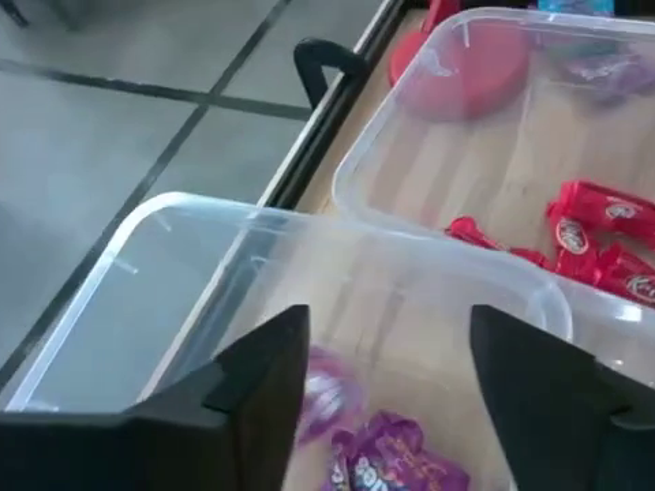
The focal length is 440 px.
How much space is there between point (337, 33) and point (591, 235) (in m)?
2.09

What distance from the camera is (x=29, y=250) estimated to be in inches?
79.48

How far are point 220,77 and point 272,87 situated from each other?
1.137 ft

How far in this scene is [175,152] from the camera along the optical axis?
2.05 m

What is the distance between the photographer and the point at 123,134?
223.9cm

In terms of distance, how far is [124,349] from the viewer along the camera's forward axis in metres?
0.29

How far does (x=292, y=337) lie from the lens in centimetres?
8.6

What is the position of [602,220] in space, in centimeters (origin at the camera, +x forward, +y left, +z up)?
(32.7, -21.3, 2.0)

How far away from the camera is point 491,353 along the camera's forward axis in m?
0.09

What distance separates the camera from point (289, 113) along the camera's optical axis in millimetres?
1946

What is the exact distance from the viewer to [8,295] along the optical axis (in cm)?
190.5

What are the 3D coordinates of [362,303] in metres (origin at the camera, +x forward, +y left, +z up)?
(0.374, -0.030, -0.049)

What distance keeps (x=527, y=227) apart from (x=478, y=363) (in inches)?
11.84

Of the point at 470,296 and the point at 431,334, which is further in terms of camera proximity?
the point at 431,334

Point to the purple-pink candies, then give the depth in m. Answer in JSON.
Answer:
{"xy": [386, 457], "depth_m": 0.300}

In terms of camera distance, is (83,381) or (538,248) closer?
(83,381)

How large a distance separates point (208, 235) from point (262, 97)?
1.90 m

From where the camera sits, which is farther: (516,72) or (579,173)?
(516,72)
